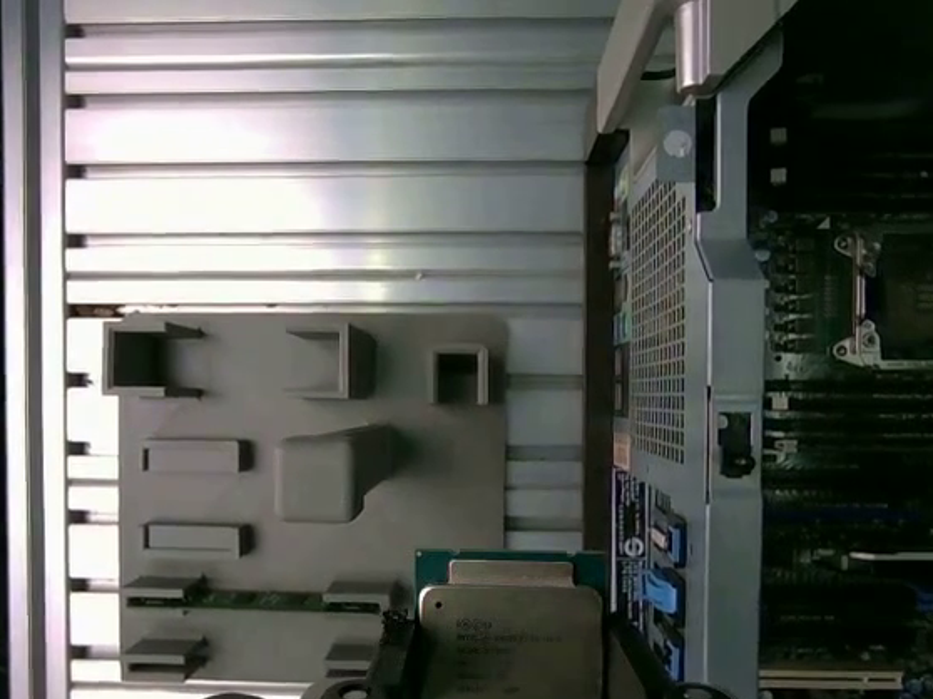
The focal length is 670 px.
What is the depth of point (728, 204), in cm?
21.2
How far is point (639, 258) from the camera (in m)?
0.29
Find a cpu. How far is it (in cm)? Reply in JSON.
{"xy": [507, 669], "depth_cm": 15.1}
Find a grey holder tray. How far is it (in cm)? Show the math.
Pixel: (239, 552)
Opposite edges: (121, 497), (504, 497)
Apparent size = 504 − 121 = 383 px
True size ≈ 21.7 cm
Distance from the camera = focal length × true size / apparent size = 670 × 21.7 / 383 = 38.0 cm
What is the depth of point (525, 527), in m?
0.37
